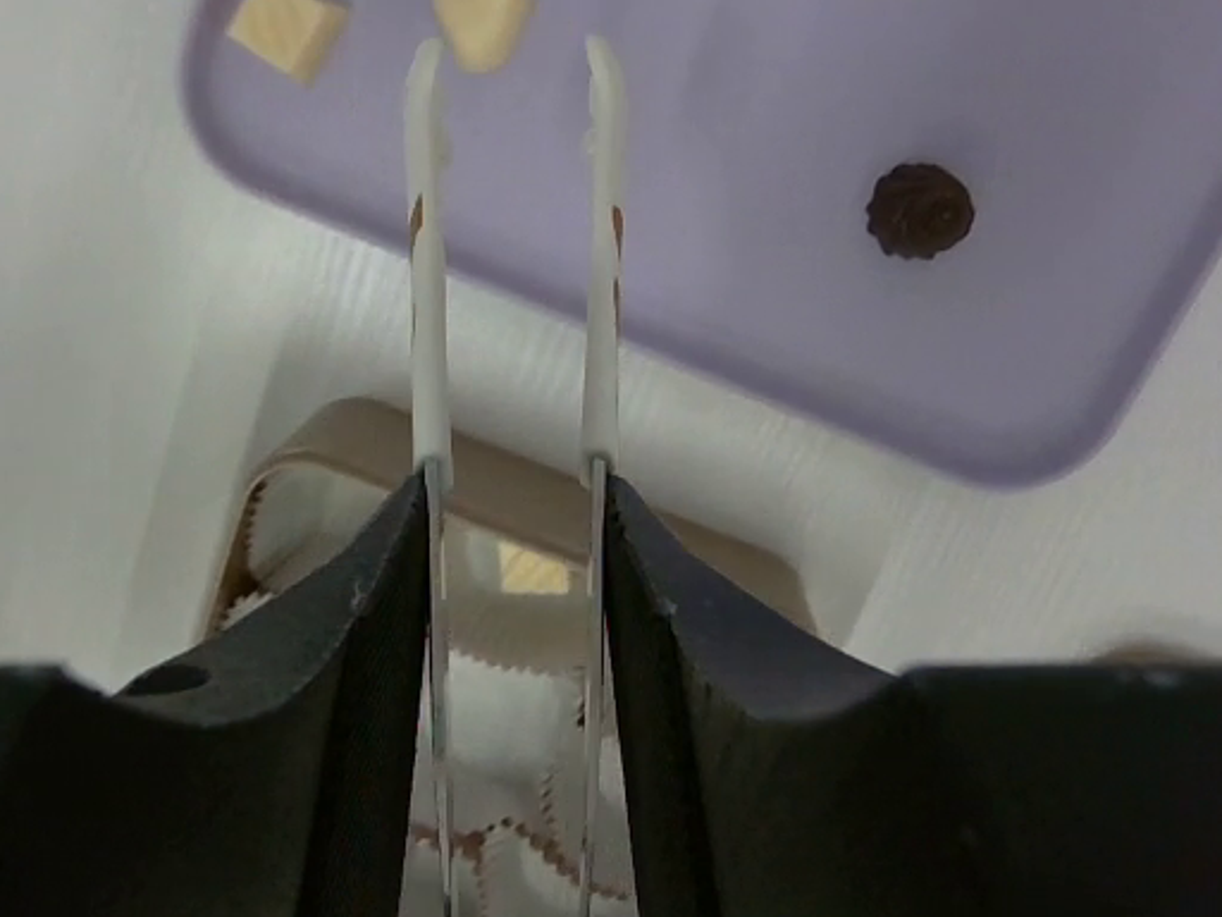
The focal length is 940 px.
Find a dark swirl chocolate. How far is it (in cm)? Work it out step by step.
Pixel: (920, 211)
Endpoints: (891, 170), (944, 250)
Size in pixels = √((944 - 891)² + (250 - 170)²) = 96 px
Physical size ≈ 2.8 cm
Depth = focal length × physical size / size in pixels = 940 × 2.8 / 96 = 27.4 cm
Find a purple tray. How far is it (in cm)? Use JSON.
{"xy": [1079, 48], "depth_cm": 26.8}
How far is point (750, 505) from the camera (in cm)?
31.3
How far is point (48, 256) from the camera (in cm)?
31.7
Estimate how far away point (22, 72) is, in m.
0.302
